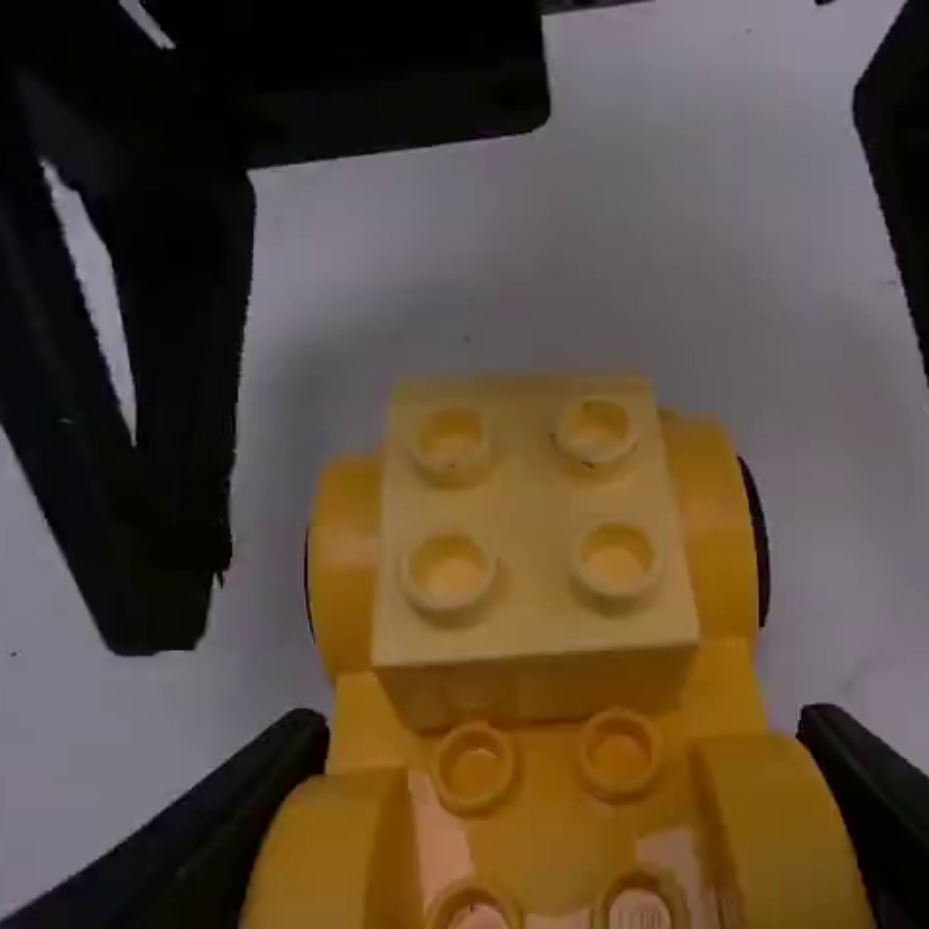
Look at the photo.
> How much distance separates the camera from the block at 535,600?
3.1 in.
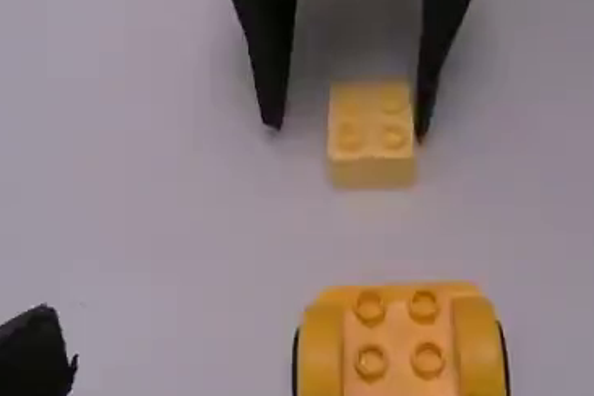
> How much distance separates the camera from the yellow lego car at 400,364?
7.0 in.
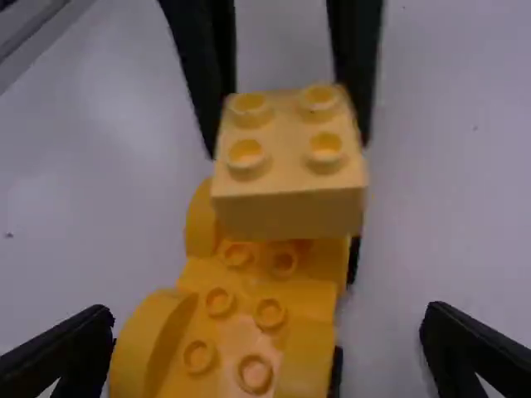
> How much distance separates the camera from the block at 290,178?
2.6 in.
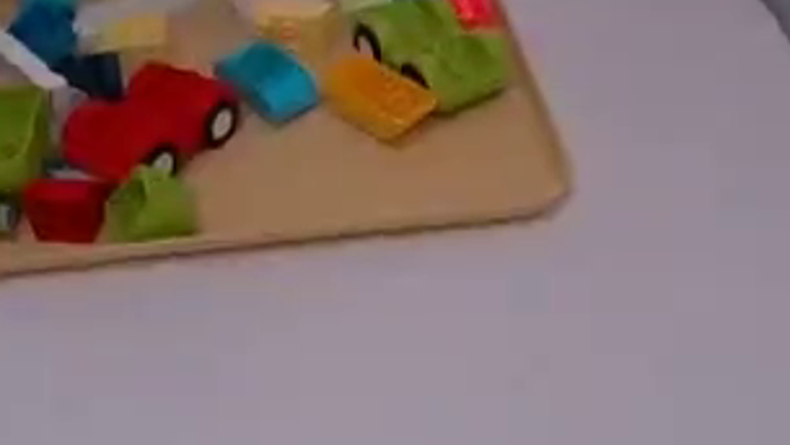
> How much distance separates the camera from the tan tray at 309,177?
21.7 in.
